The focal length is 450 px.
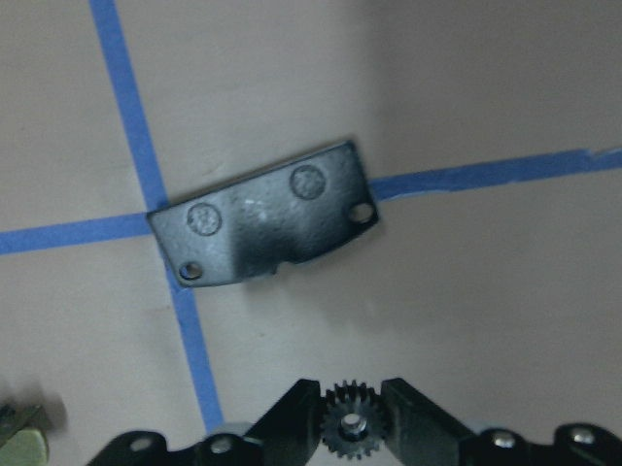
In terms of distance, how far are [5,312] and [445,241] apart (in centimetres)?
20.0

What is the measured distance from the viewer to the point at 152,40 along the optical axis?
175mm

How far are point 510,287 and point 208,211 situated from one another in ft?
0.43

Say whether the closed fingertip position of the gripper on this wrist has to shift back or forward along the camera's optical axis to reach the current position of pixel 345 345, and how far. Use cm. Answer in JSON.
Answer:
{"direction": "forward", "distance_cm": 4.3}

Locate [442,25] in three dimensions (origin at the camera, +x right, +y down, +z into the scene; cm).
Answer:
(4.9, -7.9, 17.0)

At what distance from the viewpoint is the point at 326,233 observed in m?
0.18

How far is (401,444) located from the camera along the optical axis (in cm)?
10.9

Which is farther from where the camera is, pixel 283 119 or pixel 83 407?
pixel 83 407

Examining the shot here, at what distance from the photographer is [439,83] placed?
17.5 centimetres

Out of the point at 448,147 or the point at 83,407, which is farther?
the point at 83,407

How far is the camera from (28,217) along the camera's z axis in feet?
0.64

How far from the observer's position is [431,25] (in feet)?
0.56

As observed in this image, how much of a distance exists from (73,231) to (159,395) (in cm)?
8.6

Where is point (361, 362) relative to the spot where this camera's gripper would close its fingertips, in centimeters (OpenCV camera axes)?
(0.9, 0.1, 4.5)

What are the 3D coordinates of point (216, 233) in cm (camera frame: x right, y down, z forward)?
(-4.0, -0.1, 18.4)

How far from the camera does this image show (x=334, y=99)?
0.18m

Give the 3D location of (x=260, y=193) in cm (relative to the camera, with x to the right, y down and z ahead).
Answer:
(-2.1, -1.6, 18.0)

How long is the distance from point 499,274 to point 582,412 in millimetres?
81

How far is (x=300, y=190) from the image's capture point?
17.9 cm

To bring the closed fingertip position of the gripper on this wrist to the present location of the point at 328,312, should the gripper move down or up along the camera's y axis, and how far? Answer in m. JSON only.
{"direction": "up", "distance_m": 0.023}

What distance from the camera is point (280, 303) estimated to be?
200mm

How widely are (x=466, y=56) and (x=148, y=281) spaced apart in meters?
0.16

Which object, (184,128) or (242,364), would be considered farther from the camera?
(242,364)

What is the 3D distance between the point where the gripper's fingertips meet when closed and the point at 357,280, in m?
0.05

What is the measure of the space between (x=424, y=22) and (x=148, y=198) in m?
0.13
